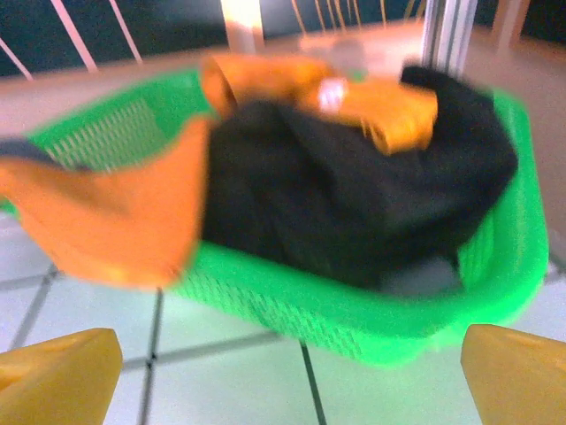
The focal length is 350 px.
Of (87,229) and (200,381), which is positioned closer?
(87,229)

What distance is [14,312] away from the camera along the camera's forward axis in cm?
27.0

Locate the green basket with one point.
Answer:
(265, 305)

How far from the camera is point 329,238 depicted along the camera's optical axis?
0.562 feet

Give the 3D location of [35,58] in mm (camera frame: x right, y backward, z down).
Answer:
(-281, -393, -179)

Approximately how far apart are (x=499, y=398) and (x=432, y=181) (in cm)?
12.5

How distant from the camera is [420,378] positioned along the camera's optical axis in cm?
20.2

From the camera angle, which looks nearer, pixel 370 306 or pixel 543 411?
pixel 543 411

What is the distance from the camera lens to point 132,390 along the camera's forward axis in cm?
21.3

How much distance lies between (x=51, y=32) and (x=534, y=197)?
1.560 feet

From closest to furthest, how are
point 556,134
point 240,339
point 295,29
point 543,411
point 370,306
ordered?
point 543,411 < point 370,306 < point 240,339 < point 556,134 < point 295,29

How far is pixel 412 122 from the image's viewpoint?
0.196 meters

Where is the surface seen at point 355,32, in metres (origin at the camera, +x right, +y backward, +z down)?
(0.091, -0.436, -0.231)

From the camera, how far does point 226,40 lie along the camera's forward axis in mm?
417

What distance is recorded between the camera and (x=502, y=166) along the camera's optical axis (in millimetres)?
186

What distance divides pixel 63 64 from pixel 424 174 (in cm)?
42.3

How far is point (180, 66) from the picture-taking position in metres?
0.424

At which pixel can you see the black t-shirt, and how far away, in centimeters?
(336, 204), 17.0 centimeters

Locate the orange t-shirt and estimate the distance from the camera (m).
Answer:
(115,212), 0.173 m

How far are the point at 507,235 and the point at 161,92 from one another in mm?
371
